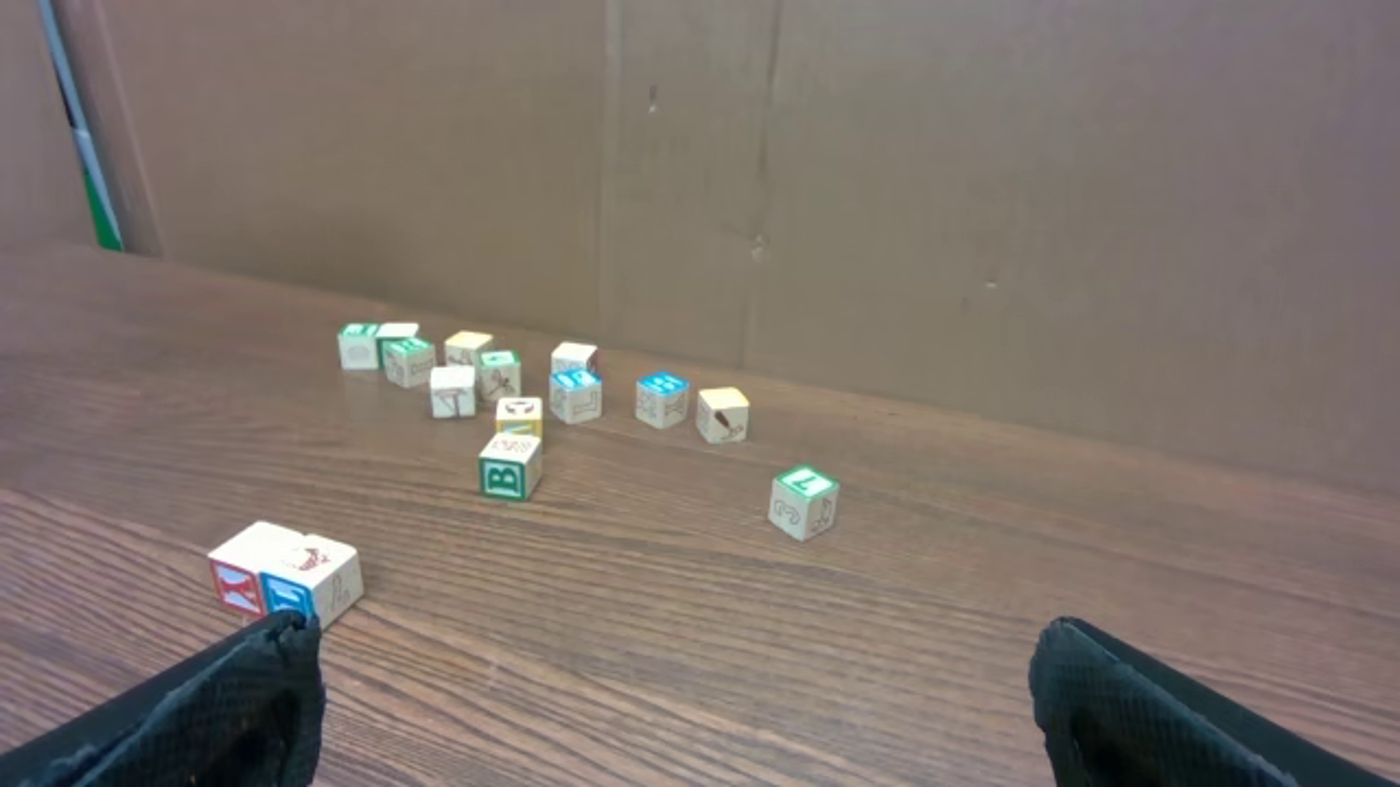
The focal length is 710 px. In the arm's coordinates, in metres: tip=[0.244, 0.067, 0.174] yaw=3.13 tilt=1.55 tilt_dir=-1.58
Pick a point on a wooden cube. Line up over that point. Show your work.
Wooden cube: pixel (722, 403)
Where the gripper would land: below the picture
Gap right in the picture: about 0.028 m
Gap up in the picture: about 0.395 m
Picture right, in the arm's axes = (cos(yaw), sin(yaw)) = (cos(3.13), sin(3.13)) = (-1.000, 0.012)
Picture up, in the arm's axes = (-sin(yaw), cos(yaw)) = (-0.012, -1.000)
Move = gap right * picture right + gap up * picture up = 0.028 * (-1.000, 0.012) + 0.395 * (-0.012, -1.000) = (-0.033, -0.395) m
Target = tip + move = (0.244, 0.067) + (-0.033, -0.395) = (0.211, -0.328) m
Distance to move = sqrt((-0.033)^2 + (-0.395)^2) = 0.396 m
Lined up before the move (within 0.02 m)? 0.396 >= 0.02, so no
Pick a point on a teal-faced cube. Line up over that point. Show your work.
Teal-faced cube: pixel (663, 390)
Where the gripper would land: below the picture
Gap right in the picture: about -0.016 m
Gap up in the picture: about 0.411 m
Picture right, in the arm's axes = (cos(yaw), sin(yaw)) = (cos(3.13), sin(3.13)) = (-1.000, 0.012)
Picture up, in the arm's axes = (-sin(yaw), cos(yaw)) = (-0.012, -1.000)
Move = gap right * picture right + gap up * picture up = -0.016 * (-1.000, 0.012) + 0.411 * (-0.012, -1.000) = (0.011, -0.411) m
Target = tip + move = (0.244, 0.067) + (0.011, -0.411) = (0.255, -0.344) m
Distance to move = sqrt(0.011^2 + (-0.411)^2) = 0.411 m
Lined up before the move (within 0.02 m)? 0.411 >= 0.02, so no
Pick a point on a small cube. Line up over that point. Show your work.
Small cube: pixel (803, 490)
Where the gripper would land: below the picture
Gap right in the picture: about 0.074 m
Gap up in the picture: about 0.284 m
Picture right, in the arm's axes = (cos(yaw), sin(yaw)) = (cos(3.13), sin(3.13)) = (-1.000, 0.012)
Picture up, in the arm's axes = (-sin(yaw), cos(yaw)) = (-0.012, -1.000)
Move = gap right * picture right + gap up * picture up = 0.074 * (-1.000, 0.012) + 0.284 * (-0.012, -1.000) = (-0.077, -0.283) m
Target = tip + move = (0.244, 0.067) + (-0.077, -0.283) = (0.167, -0.216) m
Distance to move = sqrt((-0.077)^2 + (-0.283)^2) = 0.293 m
Lined up before the move (within 0.02 m)? 0.293 >= 0.02, so no
